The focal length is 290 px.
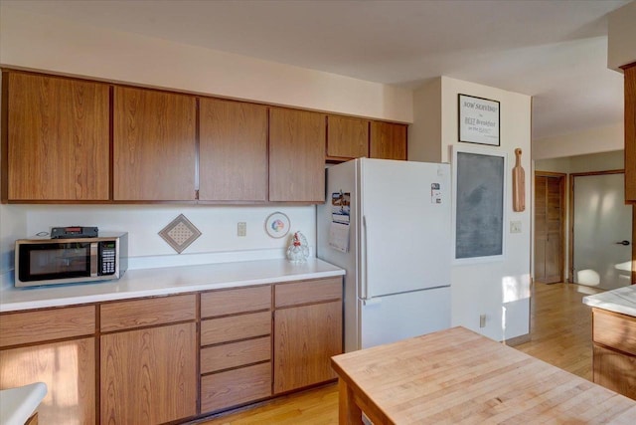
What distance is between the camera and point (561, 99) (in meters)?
2.98

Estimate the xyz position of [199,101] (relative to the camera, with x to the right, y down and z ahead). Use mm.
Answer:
(-849, -796, 2104)

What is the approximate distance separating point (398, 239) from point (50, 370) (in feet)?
7.06

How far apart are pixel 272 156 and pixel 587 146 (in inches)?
175

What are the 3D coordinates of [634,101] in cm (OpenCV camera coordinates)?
(172, -61, 160)

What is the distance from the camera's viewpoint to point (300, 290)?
2.09 metres

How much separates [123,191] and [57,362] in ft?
3.30

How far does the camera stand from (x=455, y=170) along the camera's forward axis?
8.25ft

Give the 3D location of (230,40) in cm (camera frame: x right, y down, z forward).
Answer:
(-59, -116, 199)

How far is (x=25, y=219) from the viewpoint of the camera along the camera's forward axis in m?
1.94

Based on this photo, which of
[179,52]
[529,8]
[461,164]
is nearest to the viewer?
[529,8]

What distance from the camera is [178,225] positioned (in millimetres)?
2330

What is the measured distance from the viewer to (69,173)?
71.0 inches

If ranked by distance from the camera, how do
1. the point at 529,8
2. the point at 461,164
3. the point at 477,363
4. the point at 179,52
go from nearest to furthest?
the point at 477,363 → the point at 529,8 → the point at 179,52 → the point at 461,164

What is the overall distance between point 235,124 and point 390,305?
5.67 feet

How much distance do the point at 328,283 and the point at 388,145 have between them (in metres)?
1.41

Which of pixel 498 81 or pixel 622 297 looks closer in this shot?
pixel 622 297

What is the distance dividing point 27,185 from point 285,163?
5.21 ft

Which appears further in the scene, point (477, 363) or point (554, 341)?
point (554, 341)

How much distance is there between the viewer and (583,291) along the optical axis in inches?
183

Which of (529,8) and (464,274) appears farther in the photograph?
(464,274)

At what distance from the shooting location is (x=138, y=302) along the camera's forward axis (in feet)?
5.55

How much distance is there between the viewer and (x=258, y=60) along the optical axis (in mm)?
2236
